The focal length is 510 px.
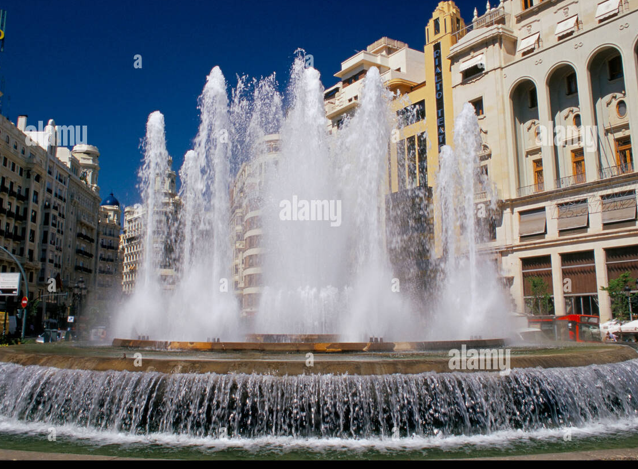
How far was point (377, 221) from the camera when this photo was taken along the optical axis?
21.1 m

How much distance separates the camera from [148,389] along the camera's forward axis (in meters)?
8.89

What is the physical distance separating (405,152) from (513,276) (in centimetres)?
2079

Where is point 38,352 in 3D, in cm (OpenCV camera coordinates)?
(-652, 275, 1164)

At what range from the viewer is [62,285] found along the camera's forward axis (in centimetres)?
6508

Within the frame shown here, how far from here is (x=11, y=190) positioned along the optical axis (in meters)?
52.4

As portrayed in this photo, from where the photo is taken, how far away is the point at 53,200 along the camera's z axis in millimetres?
63309

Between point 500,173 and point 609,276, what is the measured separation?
468 inches

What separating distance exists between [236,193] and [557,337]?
52.6 meters

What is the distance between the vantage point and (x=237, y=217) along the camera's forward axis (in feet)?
233

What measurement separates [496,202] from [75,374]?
38678 millimetres

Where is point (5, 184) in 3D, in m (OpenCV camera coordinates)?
(-32.19, -5.15, 51.43)

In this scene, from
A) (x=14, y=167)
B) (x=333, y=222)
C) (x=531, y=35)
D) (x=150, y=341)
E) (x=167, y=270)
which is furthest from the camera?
(x=167, y=270)

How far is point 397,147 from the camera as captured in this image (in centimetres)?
5691

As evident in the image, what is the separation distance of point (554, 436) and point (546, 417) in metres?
0.44

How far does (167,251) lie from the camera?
59626 mm

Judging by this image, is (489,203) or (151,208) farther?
(489,203)

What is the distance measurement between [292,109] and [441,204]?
67.7 feet

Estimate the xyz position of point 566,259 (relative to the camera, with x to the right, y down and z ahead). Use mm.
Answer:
(18395, 1849, 37903)

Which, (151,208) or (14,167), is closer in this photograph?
(151,208)

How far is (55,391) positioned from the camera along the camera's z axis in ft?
31.2

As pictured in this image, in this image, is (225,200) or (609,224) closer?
(225,200)
